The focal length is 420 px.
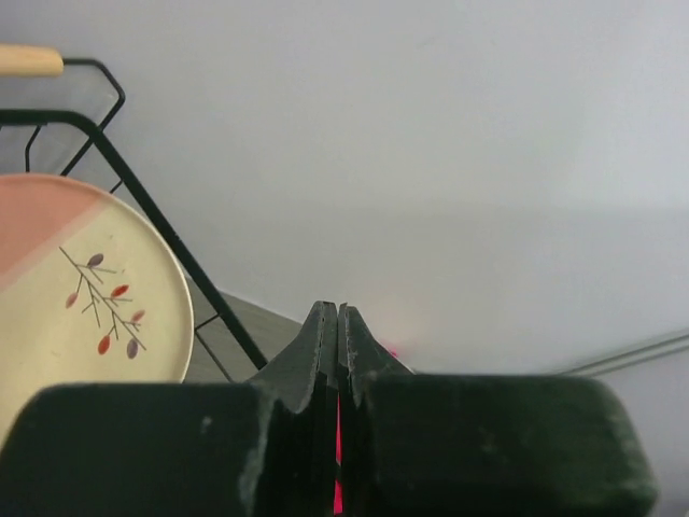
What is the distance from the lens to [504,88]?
13.55 inches

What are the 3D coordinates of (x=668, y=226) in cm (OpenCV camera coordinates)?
(40.4, -4.3, 52.3)

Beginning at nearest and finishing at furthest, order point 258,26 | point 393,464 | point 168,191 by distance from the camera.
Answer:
1. point 393,464
2. point 258,26
3. point 168,191

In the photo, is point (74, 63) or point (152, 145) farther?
point (152, 145)

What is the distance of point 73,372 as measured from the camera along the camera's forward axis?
0.366m

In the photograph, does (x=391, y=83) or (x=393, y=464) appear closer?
(x=393, y=464)

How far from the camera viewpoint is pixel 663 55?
0.328 m

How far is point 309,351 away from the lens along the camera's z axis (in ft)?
0.318

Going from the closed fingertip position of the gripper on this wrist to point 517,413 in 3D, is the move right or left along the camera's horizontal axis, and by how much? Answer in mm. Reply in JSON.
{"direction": "right", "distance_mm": 17}

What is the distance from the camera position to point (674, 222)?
0.515 meters

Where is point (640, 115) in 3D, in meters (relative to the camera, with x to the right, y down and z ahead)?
(0.265, -0.130, 0.375)

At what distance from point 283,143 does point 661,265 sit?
22.35 inches

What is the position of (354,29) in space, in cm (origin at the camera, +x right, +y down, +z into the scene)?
(0.6, -16.2, 29.5)

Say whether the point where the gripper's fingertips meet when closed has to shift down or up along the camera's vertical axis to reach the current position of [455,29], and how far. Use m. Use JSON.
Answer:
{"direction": "up", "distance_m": 0.184}

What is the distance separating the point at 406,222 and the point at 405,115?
142 mm

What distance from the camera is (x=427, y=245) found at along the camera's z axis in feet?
1.676

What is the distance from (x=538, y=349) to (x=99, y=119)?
804 millimetres

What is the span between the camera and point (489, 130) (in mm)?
378

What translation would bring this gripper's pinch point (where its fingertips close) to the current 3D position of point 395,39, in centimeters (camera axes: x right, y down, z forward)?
(3.9, -17.8, 15.4)

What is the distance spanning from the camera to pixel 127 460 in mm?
31

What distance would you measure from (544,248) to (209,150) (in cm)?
41.8

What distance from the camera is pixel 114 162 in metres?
0.324

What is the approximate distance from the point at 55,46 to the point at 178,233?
0.664ft

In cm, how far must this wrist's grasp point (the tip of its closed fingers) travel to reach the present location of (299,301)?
44.5

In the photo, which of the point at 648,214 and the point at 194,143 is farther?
the point at 648,214

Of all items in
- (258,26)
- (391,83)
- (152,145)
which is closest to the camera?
(258,26)

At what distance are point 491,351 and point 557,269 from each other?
0.271 m
